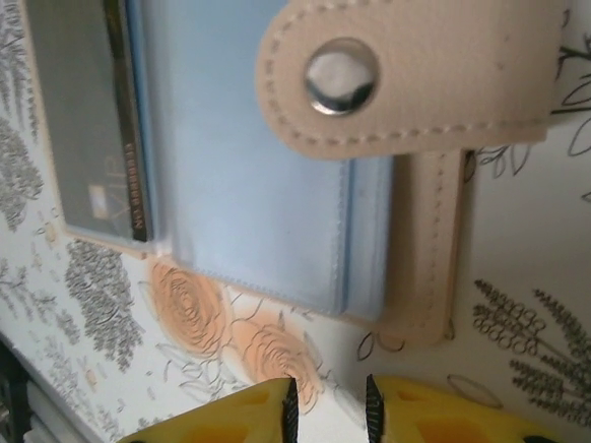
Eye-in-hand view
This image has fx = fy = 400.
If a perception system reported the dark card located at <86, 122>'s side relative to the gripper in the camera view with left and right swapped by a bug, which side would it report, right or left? Right
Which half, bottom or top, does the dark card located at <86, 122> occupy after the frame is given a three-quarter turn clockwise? Bottom
